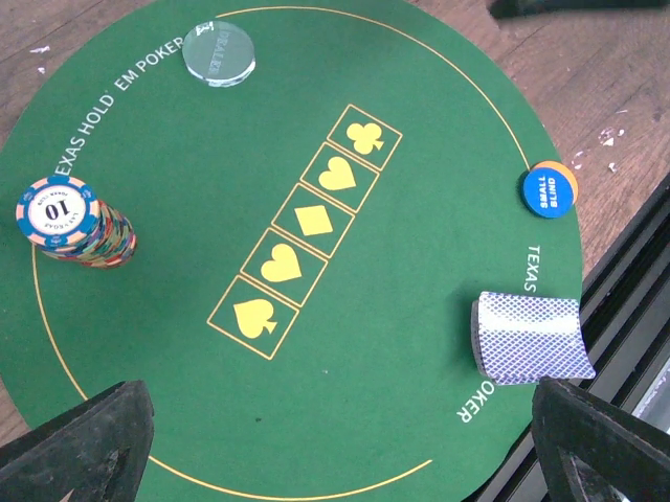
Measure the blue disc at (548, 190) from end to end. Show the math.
Actual size ~ 4.7 cm
Opposite edges: (548, 168), (548, 218)
Apparent size = 218 - 168 = 50 px
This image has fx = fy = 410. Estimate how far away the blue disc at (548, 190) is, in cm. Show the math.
Distance = focal length * actual size / apparent size = 410 * 4.7 / 50 = 38.5 cm
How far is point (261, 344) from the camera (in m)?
0.308
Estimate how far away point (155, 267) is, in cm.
30.9
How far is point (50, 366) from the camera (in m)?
0.283
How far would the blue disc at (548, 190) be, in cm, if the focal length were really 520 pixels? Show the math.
Distance = focal length * actual size / apparent size = 520 * 4.7 / 50 = 48.9 cm
